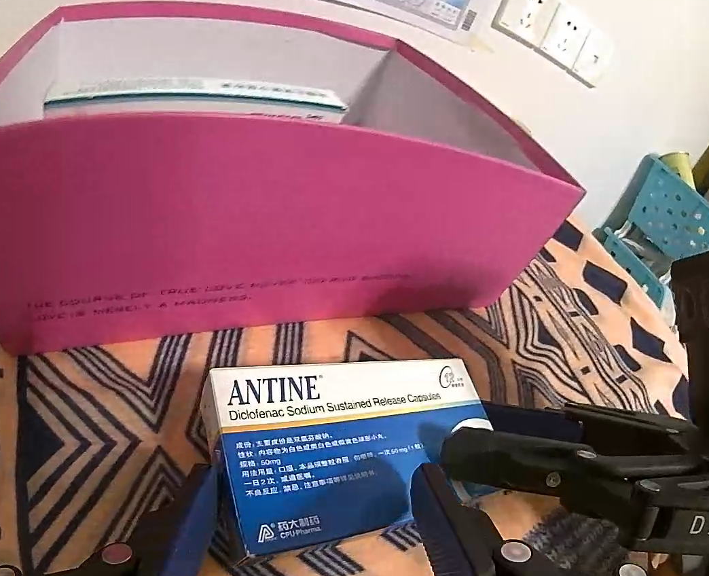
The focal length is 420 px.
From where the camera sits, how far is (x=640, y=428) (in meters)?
0.15

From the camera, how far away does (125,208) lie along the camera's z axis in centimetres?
11.8

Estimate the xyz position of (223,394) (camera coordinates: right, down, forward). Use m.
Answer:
(-0.040, 0.032, 0.121)

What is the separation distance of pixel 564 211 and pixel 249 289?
0.587ft

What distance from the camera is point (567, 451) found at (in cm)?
11.4

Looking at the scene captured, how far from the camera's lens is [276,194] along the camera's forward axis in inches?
5.56

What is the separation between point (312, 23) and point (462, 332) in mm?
277

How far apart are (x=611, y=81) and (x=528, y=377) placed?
1.988 feet

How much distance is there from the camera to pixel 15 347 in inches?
5.28

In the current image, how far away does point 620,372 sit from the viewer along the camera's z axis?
28.6 cm

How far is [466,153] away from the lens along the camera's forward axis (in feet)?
0.53

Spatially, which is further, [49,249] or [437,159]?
[437,159]

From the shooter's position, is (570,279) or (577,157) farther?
(577,157)

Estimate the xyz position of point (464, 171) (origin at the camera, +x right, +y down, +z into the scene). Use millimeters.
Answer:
(46, -50, 168)

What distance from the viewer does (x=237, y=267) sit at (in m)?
0.16

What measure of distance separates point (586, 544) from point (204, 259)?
0.23 m

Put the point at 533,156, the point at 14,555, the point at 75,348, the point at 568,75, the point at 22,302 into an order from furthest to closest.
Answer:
the point at 568,75
the point at 533,156
the point at 75,348
the point at 22,302
the point at 14,555

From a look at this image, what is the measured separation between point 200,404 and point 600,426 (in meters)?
0.18

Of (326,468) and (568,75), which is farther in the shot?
(568,75)

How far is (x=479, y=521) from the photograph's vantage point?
0.08 meters

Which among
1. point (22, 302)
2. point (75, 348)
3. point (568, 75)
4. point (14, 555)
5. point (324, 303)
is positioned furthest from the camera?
point (568, 75)

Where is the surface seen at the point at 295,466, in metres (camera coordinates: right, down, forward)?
(-0.017, 0.052, 0.114)

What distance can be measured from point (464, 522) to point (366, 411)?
0.06 m
